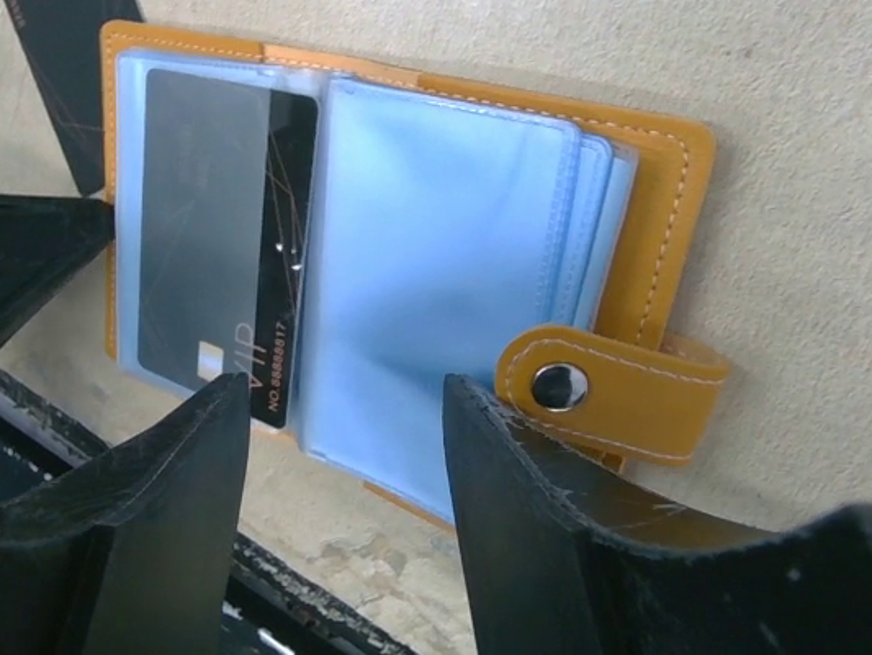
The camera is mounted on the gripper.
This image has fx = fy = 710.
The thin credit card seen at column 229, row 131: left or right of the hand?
Left.
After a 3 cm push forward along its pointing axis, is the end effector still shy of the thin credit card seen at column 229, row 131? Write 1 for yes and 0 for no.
1
